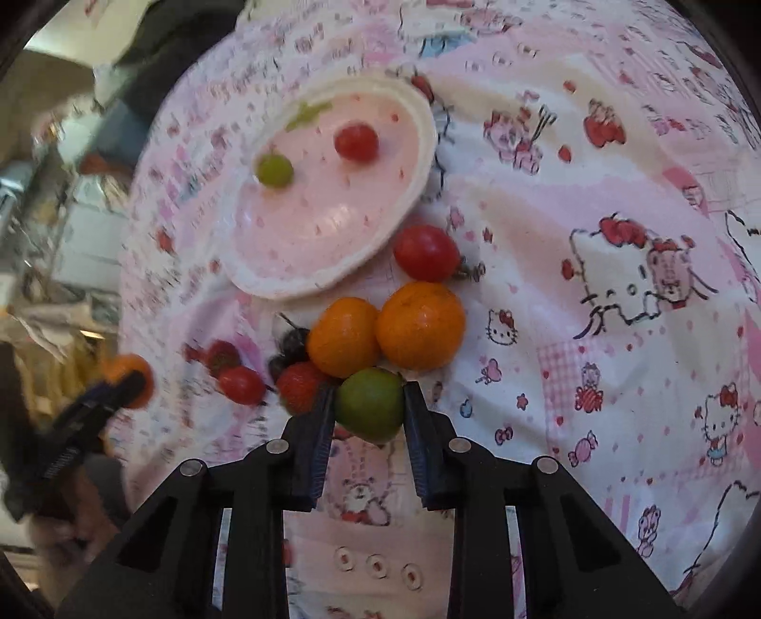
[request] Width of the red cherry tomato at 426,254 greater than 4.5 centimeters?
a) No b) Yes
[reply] a
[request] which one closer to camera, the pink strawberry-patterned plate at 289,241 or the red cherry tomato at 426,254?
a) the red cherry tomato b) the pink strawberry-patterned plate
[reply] a
